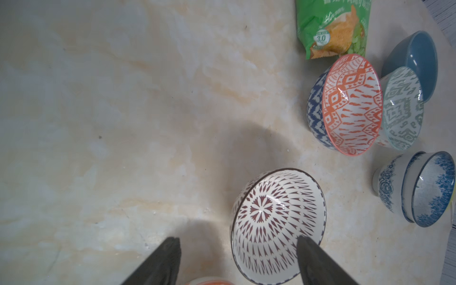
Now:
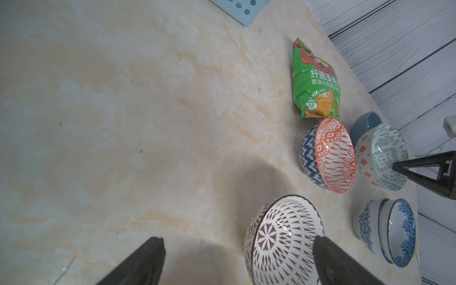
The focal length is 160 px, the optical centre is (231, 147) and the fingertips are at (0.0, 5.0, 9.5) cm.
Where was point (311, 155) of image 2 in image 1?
[317, 113]
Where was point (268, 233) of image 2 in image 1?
[263, 205]
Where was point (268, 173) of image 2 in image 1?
[263, 139]
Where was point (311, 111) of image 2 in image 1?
[320, 48]
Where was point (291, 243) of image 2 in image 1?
[289, 213]
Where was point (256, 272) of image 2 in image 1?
[247, 245]
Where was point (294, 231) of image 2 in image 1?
[292, 201]
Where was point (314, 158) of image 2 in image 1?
[321, 116]
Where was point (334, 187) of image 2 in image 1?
[349, 148]
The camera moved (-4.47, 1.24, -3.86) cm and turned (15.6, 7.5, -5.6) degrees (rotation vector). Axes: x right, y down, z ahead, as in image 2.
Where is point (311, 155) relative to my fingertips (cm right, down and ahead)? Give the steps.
Match in image 1: (317, 113)
Lens distortion: small
Corrected for the turn = (317, 113) rotated by (-15.6, -7.5, 5.6) degrees = (291, 165)
Parallax in x = 291 - 311 = -20 px
Pixels from centre = 291 - 231 = 60 px
Depth = (focal length * move right - pixels from centre * move ahead) / parallax = (160 * (-4.47) - 60 * (-3.86)) / (-20) = (-715.2 - (-231.6)) / (-20) = -483.6 / (-20) = 24.2 cm
Right of the camera = (x - centre x) * depth / focal length = (311 - 231) * 24.2 / 160 = 12.1 cm
Down from the camera = (y - centre y) * depth / focal length = (155 - 147) * 24.2 / 160 = 1.2 cm
Offset = (right, down, depth) - fingertips = (12.1, 1.2, 24.2) - (0.0, 5.0, 9.5) = (12.1, -3.8, 14.7) cm
Would closing now pinch that exact spot? no
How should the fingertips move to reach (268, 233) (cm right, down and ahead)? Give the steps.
Match in image 1: (263, 205)
Lens distortion: small
Corrected for the turn = (263, 205) rotated by (-15.6, -7.5, 5.6) degrees = (236, 262)
Parallax in x = 236 - 268 = -32 px
Pixels from centre = 236 - 231 = 5 px
Depth = (focal length * move right - pixels from centre * move ahead) / parallax = (160 * (-4.47) - 5 * (-3.86)) / (-32) = (-715.2 - (-19.3)) / (-32) = -695.9 / (-32) = 21.7 cm
Right of the camera: about 5.0 cm
Down from the camera: about 10.8 cm
Offset = (right, down, depth) - fingertips = (5.0, 10.8, 21.7) - (0.0, 5.0, 9.5) = (5.0, 5.8, 12.2) cm
Would closing now pinch that exact spot? no
